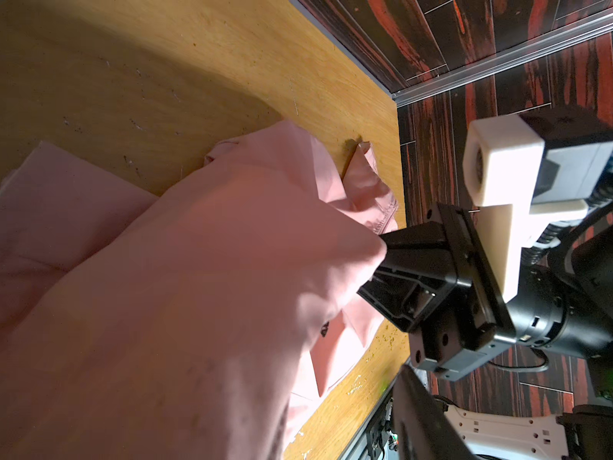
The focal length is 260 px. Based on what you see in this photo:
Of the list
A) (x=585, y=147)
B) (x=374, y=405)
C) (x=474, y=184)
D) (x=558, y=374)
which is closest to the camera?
(x=585, y=147)

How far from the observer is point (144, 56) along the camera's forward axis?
0.256 metres

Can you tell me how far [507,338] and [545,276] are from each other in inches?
2.87

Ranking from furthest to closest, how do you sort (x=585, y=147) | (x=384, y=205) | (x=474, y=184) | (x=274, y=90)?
(x=384, y=205)
(x=274, y=90)
(x=474, y=184)
(x=585, y=147)

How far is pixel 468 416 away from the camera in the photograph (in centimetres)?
42.1

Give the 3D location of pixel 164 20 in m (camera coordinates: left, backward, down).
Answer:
(0.134, -0.272, -0.189)

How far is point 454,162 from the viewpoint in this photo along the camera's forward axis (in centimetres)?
71.1

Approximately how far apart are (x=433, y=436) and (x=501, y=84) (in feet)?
2.804

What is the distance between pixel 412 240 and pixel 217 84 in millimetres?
275

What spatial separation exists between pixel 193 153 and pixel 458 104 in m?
0.739

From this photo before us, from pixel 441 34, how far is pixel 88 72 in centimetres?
62.7

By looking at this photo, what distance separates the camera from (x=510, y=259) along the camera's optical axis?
12.1 cm

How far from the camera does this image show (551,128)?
88mm

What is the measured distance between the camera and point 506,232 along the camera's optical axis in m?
0.117

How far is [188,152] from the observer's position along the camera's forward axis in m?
0.279

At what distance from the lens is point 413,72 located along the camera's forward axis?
0.678 m

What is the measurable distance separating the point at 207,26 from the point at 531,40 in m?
0.726

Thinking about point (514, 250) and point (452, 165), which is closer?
point (514, 250)

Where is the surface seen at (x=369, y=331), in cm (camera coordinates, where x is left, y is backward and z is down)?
(-9.4, -36.5, 13.9)

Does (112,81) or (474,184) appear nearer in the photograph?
(474,184)

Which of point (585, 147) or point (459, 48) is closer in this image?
point (585, 147)

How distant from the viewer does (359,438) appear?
466 mm

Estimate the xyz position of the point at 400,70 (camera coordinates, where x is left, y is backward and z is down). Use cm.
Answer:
(-25.4, -67.1, -39.8)
